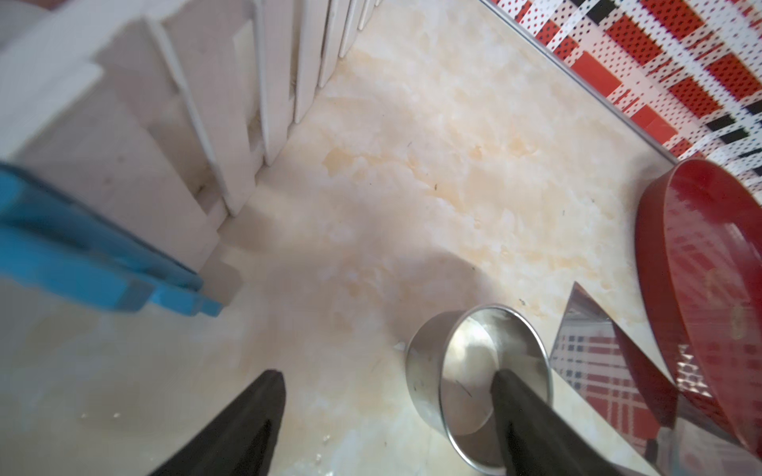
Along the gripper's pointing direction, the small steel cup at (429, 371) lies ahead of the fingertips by 26 mm.
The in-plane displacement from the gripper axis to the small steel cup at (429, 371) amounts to 22 mm right and 26 mm down.
